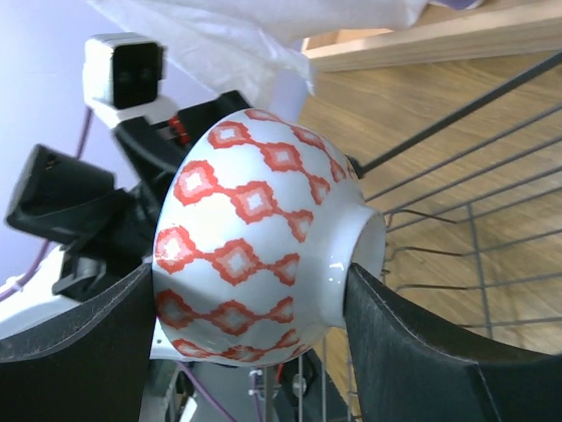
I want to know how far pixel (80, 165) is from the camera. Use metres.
0.281 metres
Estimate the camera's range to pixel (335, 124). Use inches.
23.7 inches
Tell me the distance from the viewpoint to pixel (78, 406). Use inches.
3.0 inches
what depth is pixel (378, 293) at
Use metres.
0.107 metres
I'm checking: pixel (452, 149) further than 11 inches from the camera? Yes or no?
yes
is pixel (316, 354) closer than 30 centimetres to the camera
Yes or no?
no
